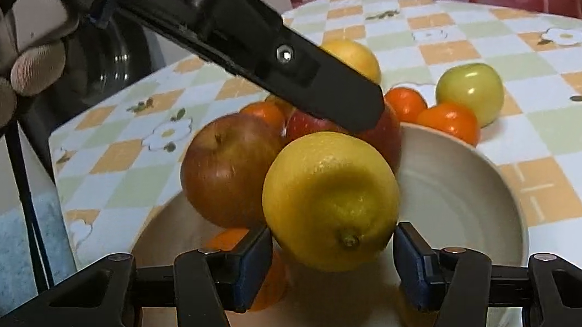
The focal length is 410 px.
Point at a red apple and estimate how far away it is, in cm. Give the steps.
Location: (227, 161)
Opposite edges: (214, 224), (242, 114)
Span in the image = sqrt((242 - 214)**2 + (224 - 114)**2) = 114 px
Actual span ~ 6.3 cm
Distance = focal length * actual span / span in the image = 410 * 6.3 / 114 = 22.7 cm
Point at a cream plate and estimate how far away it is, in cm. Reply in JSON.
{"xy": [457, 198], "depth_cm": 21.1}
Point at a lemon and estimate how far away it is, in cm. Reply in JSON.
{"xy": [331, 196], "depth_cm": 13.2}
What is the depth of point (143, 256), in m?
0.207
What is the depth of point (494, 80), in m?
0.261
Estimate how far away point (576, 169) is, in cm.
21.7
